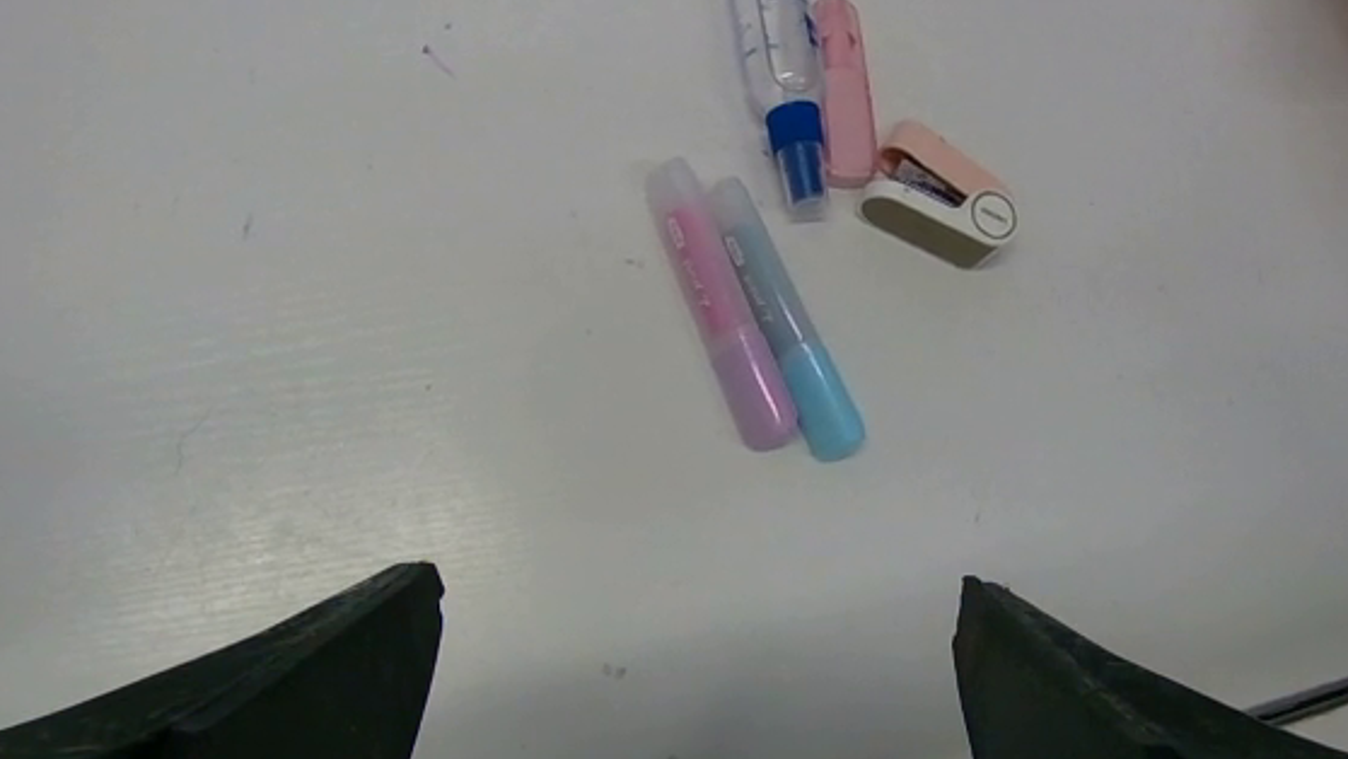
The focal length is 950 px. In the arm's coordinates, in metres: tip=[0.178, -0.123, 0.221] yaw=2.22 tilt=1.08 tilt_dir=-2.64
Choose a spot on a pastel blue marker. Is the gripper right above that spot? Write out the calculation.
Pastel blue marker: at (829, 416)
Going straight down, the gripper lands at: (563, 627)
Offset right in the image ≈ 0.098 m
Offset up in the image ≈ 0.083 m
Image right, in the arm's axes = (cos(yaw), sin(yaw)) = (cos(2.22), sin(2.22)) = (-0.605, 0.797)
Image up, in the arm's axes = (-sin(yaw), cos(yaw)) = (-0.797, -0.605)
Move = offset right * image right + offset up * image up = 0.098 * (-0.605, 0.797) + 0.083 * (-0.797, -0.605) = (-0.125, 0.028) m
Target = tip + move = (0.178, -0.123) + (-0.125, 0.028) = (0.053, -0.095) m
Length of the move = sqrt((-0.125)^2 + 0.028^2) = 0.128 m
Lined up (within 0.02 m)? 0.128 >= 0.02, so no
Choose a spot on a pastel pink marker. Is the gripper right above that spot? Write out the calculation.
Pastel pink marker: at (754, 387)
Going straight down, the gripper lands at: (563, 627)
Offset right in the image ≈ 0.068 m
Offset up in the image ≈ 0.093 m
Image right, in the arm's axes = (cos(yaw), sin(yaw)) = (cos(2.22), sin(2.22)) = (-0.605, 0.797)
Image up, in the arm's axes = (-sin(yaw), cos(yaw)) = (-0.797, -0.605)
Move = offset right * image right + offset up * image up = 0.068 * (-0.605, 0.797) + 0.093 * (-0.797, -0.605) = (-0.115, -0.002) m
Target = tip + move = (0.178, -0.123) + (-0.115, -0.002) = (0.063, -0.125) m
Length of the move = sqrt((-0.115)^2 + (-0.002)^2) = 0.115 m
Lined up (within 0.02 m)? 0.115 >= 0.02, so no
